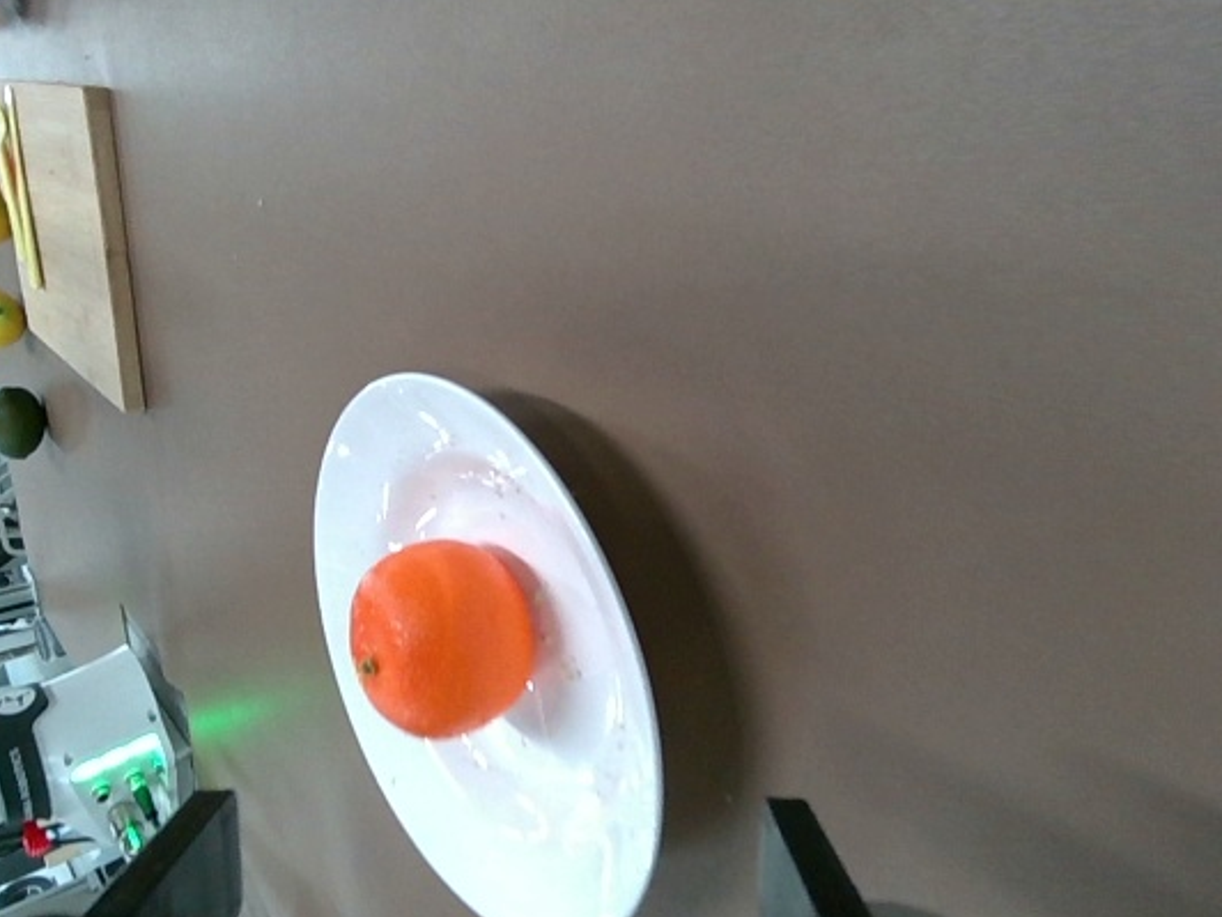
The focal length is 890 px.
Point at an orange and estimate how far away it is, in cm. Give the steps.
Location: (439, 610)
Edges: (443, 541), (443, 736)
Span in the image = 736 - 541 = 195 px
True span: about 7.1 cm
Distance from the camera = focal length * true span / span in the image = 890 * 7.1 / 195 = 32.4 cm
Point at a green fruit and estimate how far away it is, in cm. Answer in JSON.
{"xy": [12, 414], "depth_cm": 101.2}
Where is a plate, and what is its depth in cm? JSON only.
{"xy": [531, 810], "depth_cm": 36.1}
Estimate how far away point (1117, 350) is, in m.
0.177
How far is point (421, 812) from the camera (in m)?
0.401
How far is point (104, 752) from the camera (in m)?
0.826
